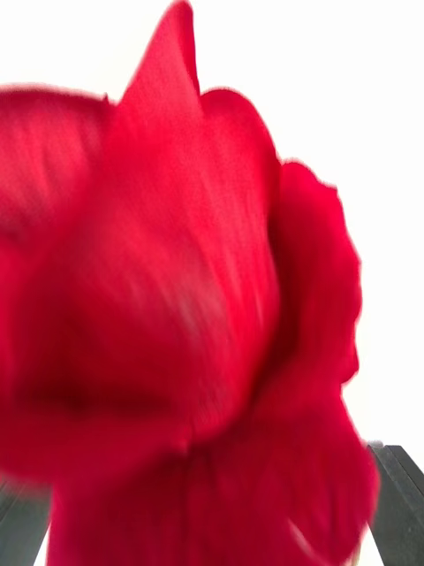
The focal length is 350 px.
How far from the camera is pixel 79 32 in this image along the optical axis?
0.280ft

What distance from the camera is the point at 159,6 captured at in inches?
3.41

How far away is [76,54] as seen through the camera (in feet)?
0.28

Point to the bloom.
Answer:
[177, 318]

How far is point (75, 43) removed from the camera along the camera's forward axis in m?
0.09

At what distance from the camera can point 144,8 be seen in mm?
86

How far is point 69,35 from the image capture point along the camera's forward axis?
0.280 ft

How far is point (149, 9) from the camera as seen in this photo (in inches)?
3.40
